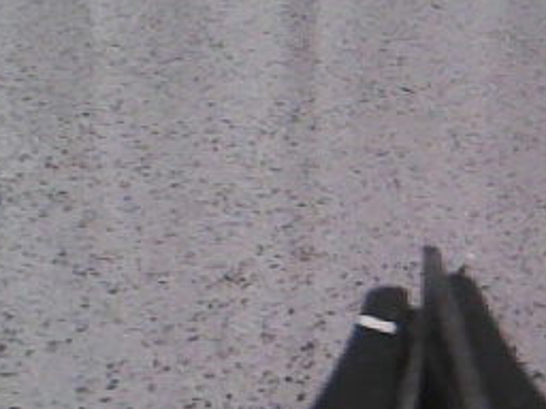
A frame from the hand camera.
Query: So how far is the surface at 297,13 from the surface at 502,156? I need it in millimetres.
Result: 151
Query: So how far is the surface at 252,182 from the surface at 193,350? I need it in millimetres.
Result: 83
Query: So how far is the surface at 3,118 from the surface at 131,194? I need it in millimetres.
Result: 74
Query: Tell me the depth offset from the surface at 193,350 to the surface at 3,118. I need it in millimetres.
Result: 110
